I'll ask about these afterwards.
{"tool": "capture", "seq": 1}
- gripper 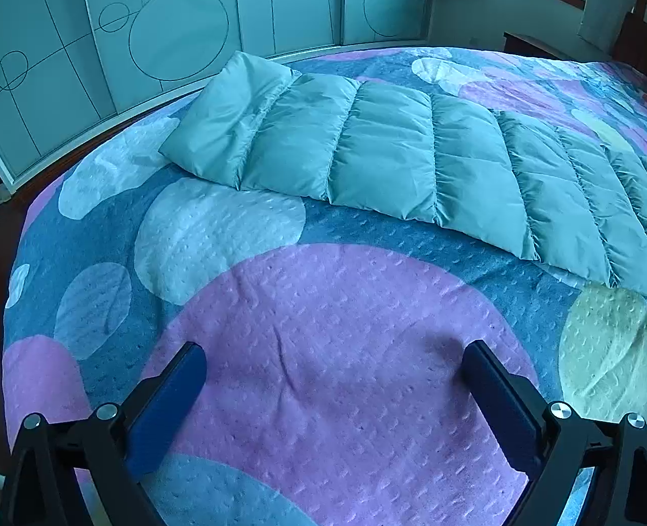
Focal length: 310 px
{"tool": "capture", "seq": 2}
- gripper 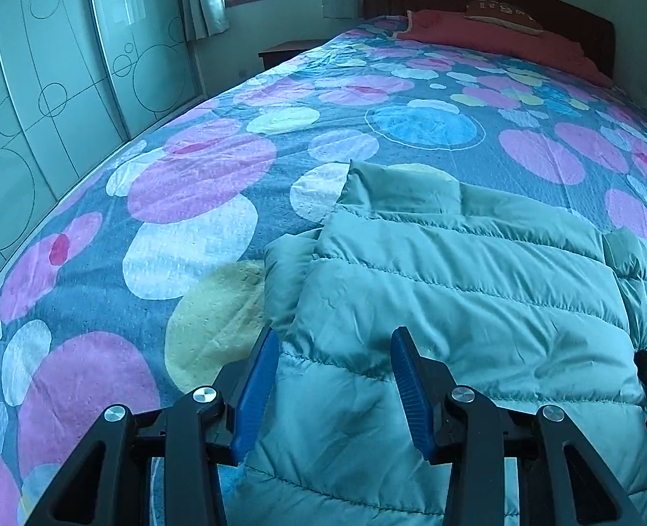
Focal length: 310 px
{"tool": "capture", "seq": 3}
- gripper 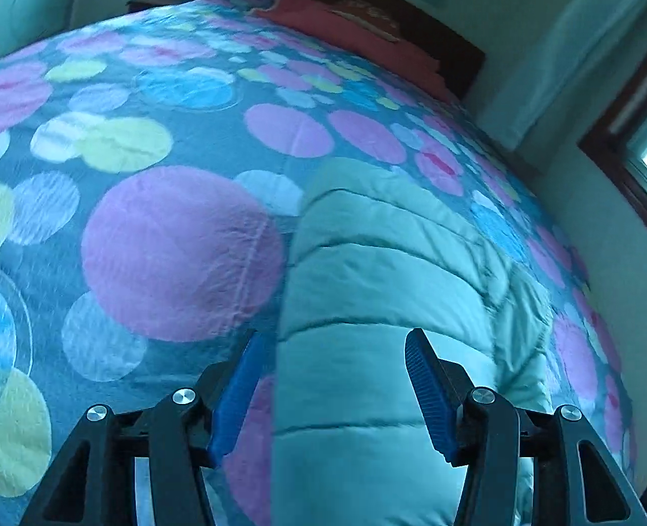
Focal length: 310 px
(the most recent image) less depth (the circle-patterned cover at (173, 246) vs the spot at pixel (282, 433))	The spot at pixel (282, 433)
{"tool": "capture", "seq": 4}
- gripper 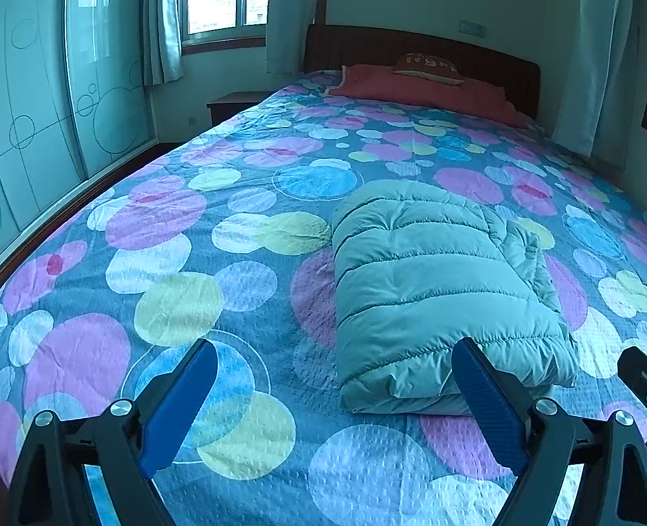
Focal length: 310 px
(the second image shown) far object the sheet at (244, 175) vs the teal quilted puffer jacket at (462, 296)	The sheet
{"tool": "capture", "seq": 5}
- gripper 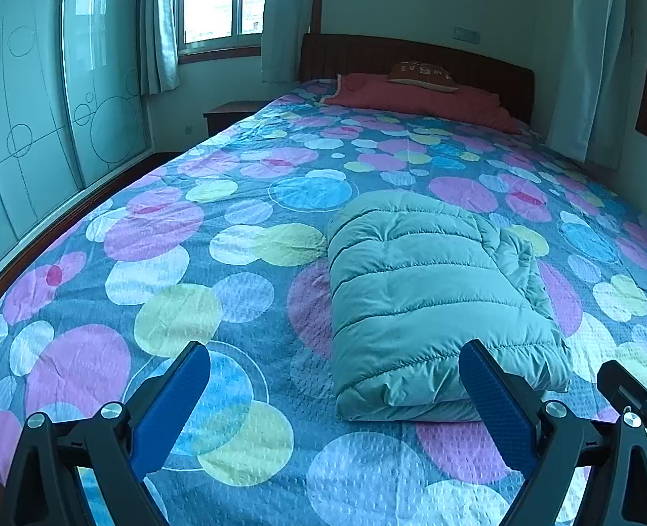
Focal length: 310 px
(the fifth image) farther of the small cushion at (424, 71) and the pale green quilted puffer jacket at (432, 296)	The small cushion
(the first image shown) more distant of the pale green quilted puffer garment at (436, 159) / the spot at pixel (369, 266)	The pale green quilted puffer garment at (436, 159)
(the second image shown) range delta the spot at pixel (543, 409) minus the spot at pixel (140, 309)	-5.4 inches
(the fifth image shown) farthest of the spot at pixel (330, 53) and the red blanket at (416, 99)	The spot at pixel (330, 53)
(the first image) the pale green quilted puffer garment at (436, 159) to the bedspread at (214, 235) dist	4.6 inches
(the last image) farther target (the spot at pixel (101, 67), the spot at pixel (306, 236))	The spot at pixel (101, 67)
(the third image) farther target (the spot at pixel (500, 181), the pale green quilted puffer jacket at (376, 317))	The spot at pixel (500, 181)
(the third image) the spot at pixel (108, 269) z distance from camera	7.1 inches
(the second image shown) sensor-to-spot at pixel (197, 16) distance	58.3 inches
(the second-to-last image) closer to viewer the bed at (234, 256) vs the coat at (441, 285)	The coat
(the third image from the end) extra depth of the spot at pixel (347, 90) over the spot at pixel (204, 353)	18.2 inches
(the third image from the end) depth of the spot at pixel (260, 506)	5.2 inches
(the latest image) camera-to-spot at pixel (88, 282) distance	13.5 inches
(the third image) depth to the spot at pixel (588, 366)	15.1 inches
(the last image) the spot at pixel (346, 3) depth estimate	55.7 inches
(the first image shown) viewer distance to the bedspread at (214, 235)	5.5 inches
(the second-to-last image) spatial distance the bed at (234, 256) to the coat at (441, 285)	9.8 inches
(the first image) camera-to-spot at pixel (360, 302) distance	4.7 inches
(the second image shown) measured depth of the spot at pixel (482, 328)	4.8 inches
